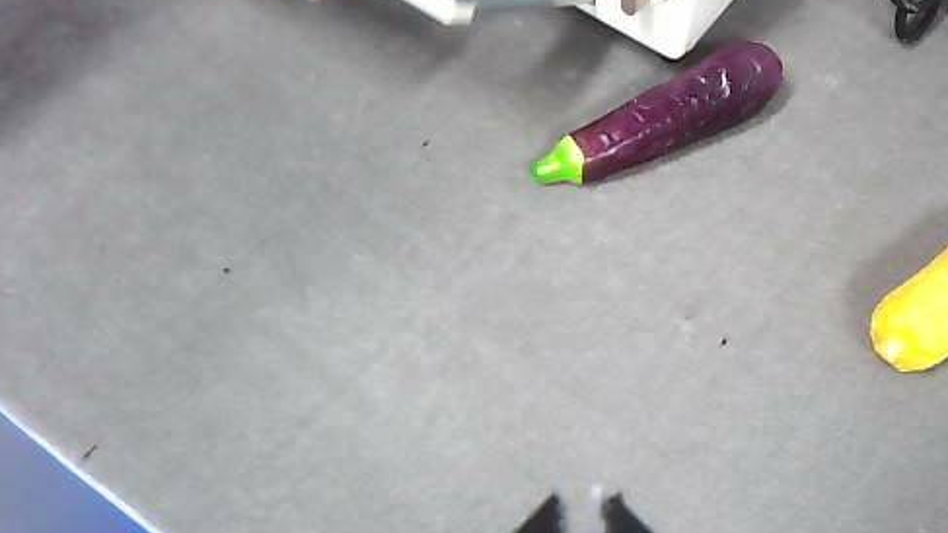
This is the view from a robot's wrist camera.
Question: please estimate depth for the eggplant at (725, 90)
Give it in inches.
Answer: About 20.3in.

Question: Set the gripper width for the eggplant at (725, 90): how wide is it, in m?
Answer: About 0.037m.

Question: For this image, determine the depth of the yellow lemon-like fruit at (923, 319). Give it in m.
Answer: About 0.453m.

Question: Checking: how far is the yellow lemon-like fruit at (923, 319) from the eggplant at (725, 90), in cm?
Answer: About 17.6cm.

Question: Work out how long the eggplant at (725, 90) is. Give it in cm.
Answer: About 15.1cm.

